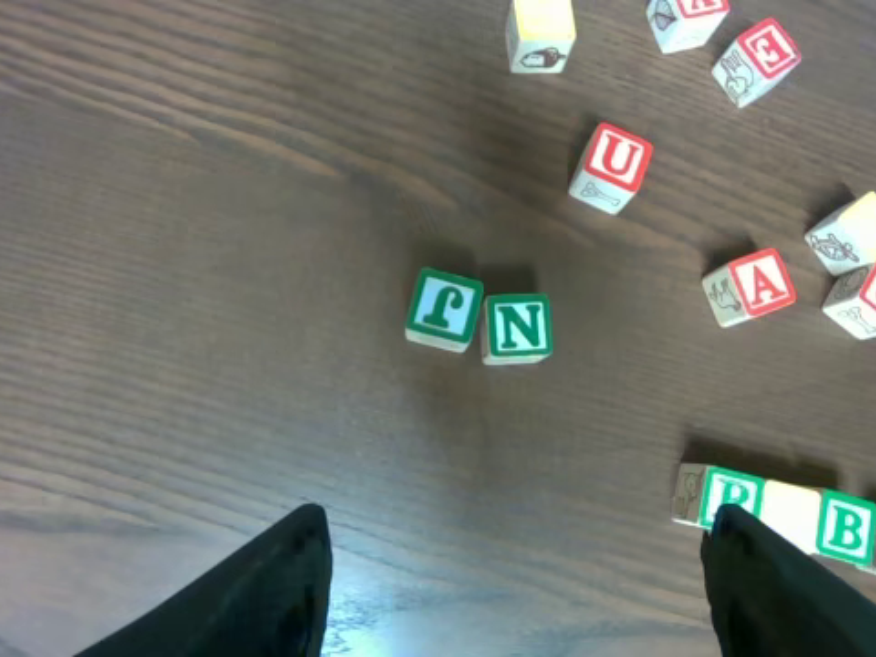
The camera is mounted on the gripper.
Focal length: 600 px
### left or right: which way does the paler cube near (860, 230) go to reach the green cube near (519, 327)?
left

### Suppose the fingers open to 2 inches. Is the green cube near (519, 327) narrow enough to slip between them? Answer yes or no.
yes

